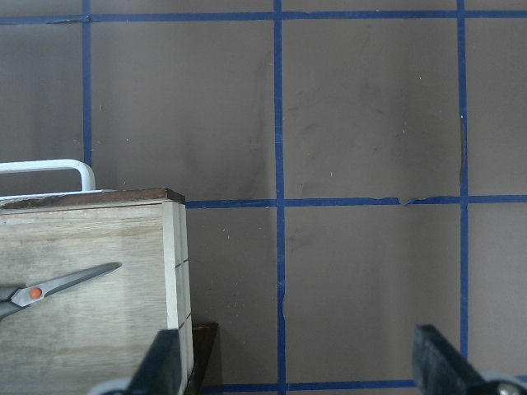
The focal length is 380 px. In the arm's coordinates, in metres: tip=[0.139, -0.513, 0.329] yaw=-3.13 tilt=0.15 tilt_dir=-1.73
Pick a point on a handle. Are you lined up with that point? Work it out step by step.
Handle: at (53, 164)
Going straight down, the gripper lands at: (271, 256)
Gap right in the image: about -0.247 m
Gap up in the image: about 0.116 m
Image right, in the arm's axes = (cos(yaw), sin(yaw)) = (cos(-3.13), sin(-3.13)) = (-1.000, -0.012)
Image up, in the arm's axes = (-sin(yaw), cos(yaw)) = (0.012, -1.000)
Move = gap right * image right + gap up * image up = -0.247 * (-1.000, -0.012) + 0.116 * (0.012, -1.000) = (0.248, -0.113) m
New position = tip + move = (0.139, -0.513) + (0.248, -0.113) = (0.387, -0.626) m
Length of the move = sqrt(0.248^2 + (-0.113)^2) = 0.273 m
Lined up (within 0.02 m)? 0.273 >= 0.02, so no
